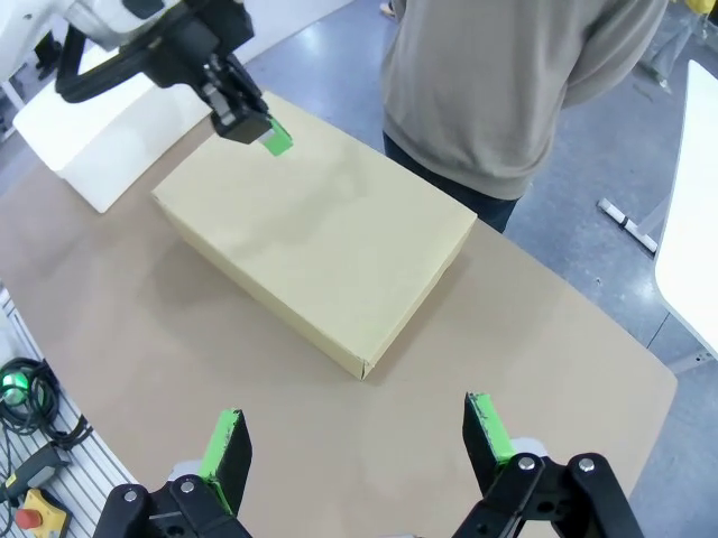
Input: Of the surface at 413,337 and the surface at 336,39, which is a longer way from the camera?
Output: the surface at 336,39
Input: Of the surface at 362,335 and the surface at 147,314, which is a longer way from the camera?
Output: the surface at 147,314
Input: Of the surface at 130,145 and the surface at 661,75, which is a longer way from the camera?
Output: the surface at 661,75
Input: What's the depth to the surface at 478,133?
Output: about 57.9 cm
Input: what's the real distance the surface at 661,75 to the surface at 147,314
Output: about 322.2 cm
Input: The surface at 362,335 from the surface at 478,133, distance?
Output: about 37.9 cm
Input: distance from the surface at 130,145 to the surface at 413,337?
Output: about 52.0 cm
